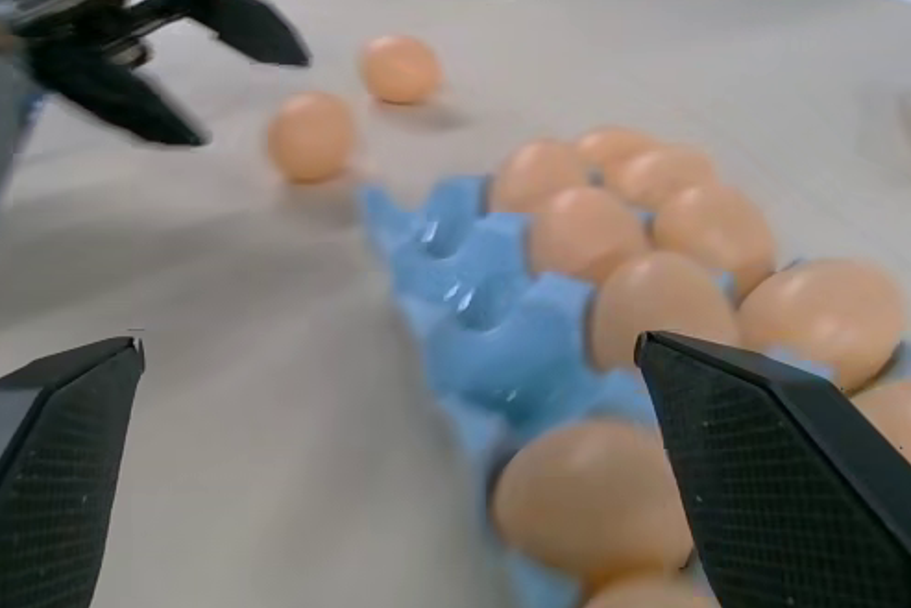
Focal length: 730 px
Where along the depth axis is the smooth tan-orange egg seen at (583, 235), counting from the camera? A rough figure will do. approximately 0.24 m
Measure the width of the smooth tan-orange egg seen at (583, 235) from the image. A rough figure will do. approximately 0.04 m
